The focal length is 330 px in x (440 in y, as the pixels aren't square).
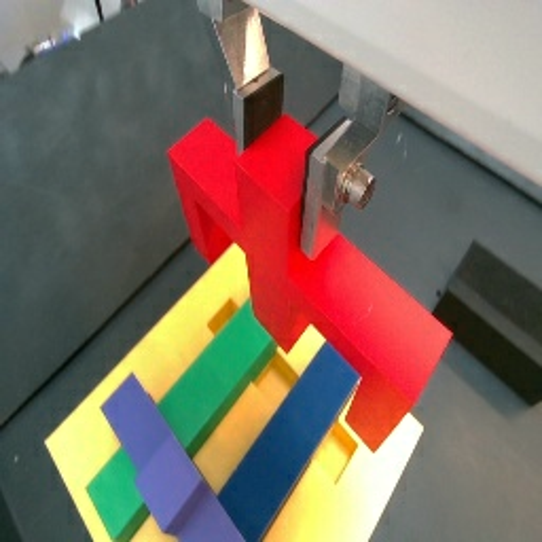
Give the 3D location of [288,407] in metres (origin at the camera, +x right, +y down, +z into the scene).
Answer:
(0.019, 0.080, 0.263)

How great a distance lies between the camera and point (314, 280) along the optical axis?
15.3 centimetres

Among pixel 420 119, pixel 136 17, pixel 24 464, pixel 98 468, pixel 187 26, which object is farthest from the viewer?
pixel 420 119

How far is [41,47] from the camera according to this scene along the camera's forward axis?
0.529 m

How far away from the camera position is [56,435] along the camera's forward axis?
0.921ft

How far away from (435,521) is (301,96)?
1.488ft

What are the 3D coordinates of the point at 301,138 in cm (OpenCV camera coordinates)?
(1.6, -4.4, 14.4)

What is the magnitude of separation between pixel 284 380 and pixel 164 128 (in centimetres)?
26.9

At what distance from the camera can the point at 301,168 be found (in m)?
0.137

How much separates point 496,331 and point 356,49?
348 mm

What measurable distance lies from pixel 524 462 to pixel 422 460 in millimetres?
100

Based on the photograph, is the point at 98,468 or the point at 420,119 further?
the point at 420,119

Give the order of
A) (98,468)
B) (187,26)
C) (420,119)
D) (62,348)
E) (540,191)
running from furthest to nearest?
(420,119)
(540,191)
(187,26)
(62,348)
(98,468)

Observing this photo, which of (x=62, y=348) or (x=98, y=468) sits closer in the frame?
(x=98, y=468)

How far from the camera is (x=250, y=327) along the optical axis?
0.295 meters

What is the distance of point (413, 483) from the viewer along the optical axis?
315mm

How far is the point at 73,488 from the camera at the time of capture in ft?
0.866

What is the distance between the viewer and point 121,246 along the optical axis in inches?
15.25

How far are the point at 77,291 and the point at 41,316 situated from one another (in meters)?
0.039

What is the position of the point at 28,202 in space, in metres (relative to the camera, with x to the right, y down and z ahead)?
(-0.241, -0.055, 0.335)

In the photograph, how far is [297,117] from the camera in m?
0.523

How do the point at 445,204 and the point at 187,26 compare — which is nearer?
the point at 187,26

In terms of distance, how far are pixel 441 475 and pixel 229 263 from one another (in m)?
0.263
